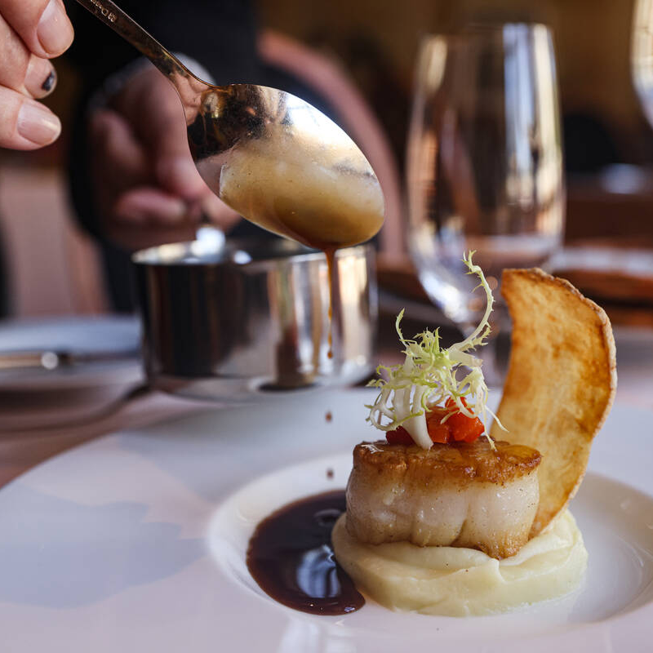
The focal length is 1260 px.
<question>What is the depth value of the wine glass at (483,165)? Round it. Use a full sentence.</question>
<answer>From the lens, the wine glass at (483,165) is about 0.39 m away.</answer>
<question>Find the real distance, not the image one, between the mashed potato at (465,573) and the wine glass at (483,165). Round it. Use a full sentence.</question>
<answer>Taking depth into account, the mashed potato at (465,573) and the wine glass at (483,165) are 0.15 m apart.</answer>
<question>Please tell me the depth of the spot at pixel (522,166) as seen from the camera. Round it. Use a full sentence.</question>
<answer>The spot at pixel (522,166) sits 0.39 m from the camera.</answer>
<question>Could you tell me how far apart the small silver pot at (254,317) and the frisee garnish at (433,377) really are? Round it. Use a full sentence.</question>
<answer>The estimated distance from the frisee garnish at (433,377) to the small silver pot at (254,317) is 0.06 m.</answer>
